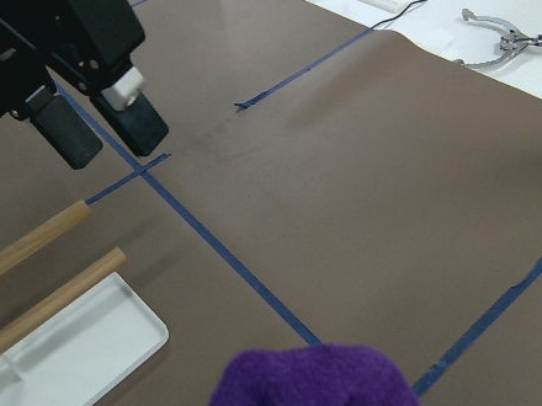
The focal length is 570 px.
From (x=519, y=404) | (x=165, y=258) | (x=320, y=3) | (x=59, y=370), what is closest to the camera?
(x=519, y=404)

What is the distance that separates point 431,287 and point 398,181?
0.449 ft

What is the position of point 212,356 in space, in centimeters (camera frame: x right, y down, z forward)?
(-5.2, 13.5, 51.0)

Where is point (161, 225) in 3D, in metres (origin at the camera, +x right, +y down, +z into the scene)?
(-0.120, 0.025, 0.628)

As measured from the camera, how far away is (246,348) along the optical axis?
51.0 centimetres

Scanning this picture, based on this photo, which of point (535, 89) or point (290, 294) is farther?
point (535, 89)

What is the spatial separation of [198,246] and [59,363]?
0.171 meters

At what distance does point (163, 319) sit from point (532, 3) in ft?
2.836

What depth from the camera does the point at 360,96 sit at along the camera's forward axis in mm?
727

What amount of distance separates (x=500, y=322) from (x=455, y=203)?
137 millimetres

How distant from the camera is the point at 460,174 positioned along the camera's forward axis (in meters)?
0.610

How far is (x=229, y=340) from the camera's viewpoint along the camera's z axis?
51.9 cm

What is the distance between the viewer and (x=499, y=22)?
95.9 centimetres

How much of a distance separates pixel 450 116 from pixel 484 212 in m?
0.153

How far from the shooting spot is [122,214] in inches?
25.57

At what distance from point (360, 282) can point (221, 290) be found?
0.436ft

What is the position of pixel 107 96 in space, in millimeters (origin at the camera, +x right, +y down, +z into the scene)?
(-89, -58, 304)

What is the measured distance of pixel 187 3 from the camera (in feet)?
3.229

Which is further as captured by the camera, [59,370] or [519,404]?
[59,370]

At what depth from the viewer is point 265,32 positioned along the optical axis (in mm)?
873

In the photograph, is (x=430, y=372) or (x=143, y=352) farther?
(x=143, y=352)

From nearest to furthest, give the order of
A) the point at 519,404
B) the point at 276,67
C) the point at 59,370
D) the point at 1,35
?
the point at 1,35
the point at 519,404
the point at 59,370
the point at 276,67

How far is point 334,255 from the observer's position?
0.565m
